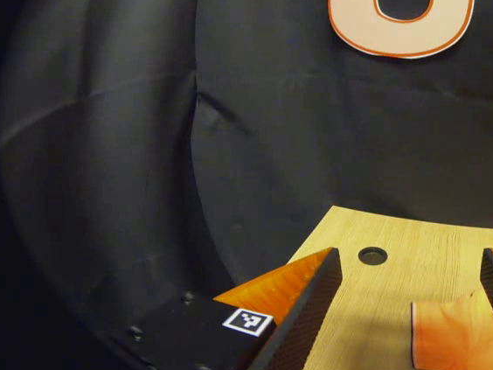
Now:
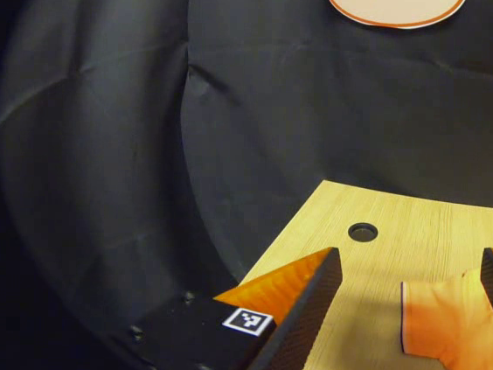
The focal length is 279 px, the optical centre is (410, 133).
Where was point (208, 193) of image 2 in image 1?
[219, 218]
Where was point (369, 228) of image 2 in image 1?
[378, 252]
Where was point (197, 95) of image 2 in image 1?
[207, 124]
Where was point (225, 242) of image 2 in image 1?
[236, 265]
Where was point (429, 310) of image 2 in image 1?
[439, 328]
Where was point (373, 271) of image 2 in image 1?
[384, 292]
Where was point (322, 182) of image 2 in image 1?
[332, 208]
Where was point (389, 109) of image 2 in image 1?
[396, 137]
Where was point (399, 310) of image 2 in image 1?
[409, 328]
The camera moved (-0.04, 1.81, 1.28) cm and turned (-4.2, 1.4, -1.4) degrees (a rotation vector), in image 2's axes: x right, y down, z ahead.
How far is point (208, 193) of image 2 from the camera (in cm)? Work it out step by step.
Same point in image 1: (219, 218)
Lens distortion: too large to triangulate
Estimated depth ≈ 51.1 cm
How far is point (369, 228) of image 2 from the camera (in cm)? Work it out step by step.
Same point in image 1: (378, 252)
Lens distortion: too large to triangulate
Estimated depth ≈ 51.3 cm
